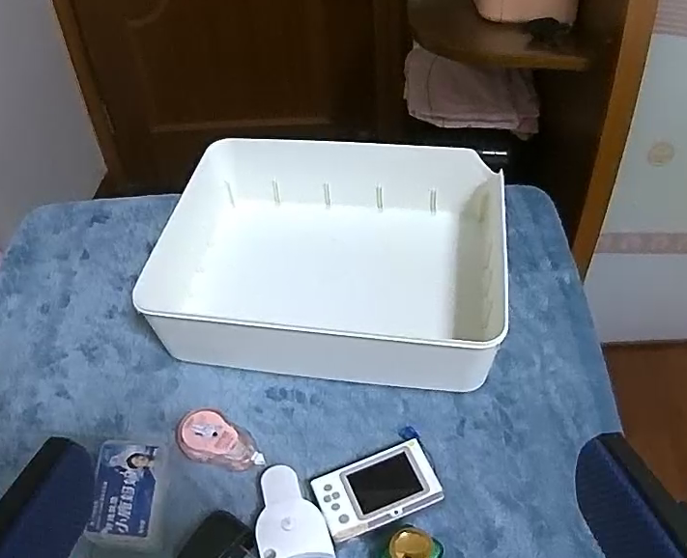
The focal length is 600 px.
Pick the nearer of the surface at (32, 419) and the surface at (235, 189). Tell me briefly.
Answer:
Going with the surface at (32, 419).
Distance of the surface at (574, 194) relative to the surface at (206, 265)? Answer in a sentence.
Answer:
That's roughly 67.8cm.
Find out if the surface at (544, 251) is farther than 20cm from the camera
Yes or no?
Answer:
Yes
